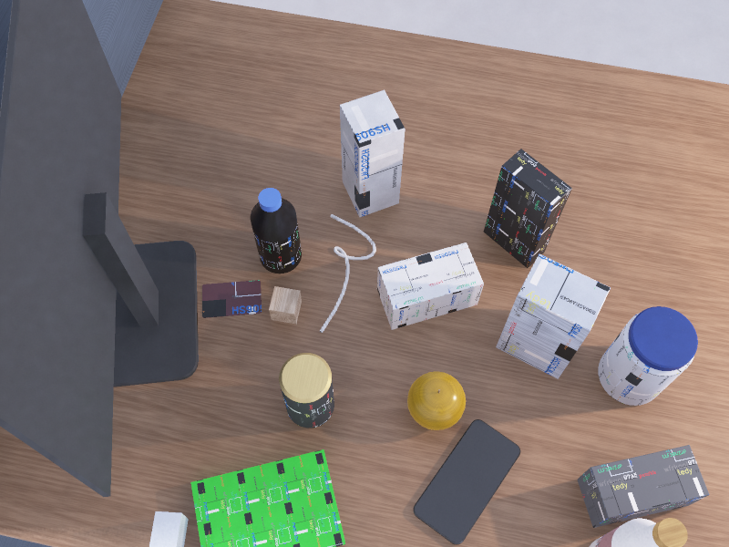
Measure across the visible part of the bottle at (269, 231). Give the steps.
Real size ≈ 6.0 cm
Edges: (254, 234), (297, 227)
Size in the image = √((297 - 254)² + (234 - 227)²) = 44 px
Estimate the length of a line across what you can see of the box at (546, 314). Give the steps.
Real size ≈ 9.5 cm
Edges: (516, 299), (587, 334)
Size in the image = √((587 - 516)² + (334 - 299)²) = 79 px
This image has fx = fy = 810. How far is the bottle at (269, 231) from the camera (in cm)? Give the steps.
Depth = focal length × real size / size in the image = 810 × 6.0 / 44 = 110.5 cm
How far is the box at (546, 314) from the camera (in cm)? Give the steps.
Depth = focal length × real size / size in the image = 810 × 9.5 / 79 = 97.4 cm
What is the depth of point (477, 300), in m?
1.168
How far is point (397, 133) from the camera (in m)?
1.091
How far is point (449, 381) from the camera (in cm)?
106.4
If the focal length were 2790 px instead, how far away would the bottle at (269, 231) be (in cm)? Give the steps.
Depth = focal length × real size / size in the image = 2790 × 6.0 / 44 = 380.5 cm
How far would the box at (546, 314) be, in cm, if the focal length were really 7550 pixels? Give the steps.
Depth = focal length × real size / size in the image = 7550 × 9.5 / 79 = 907.9 cm
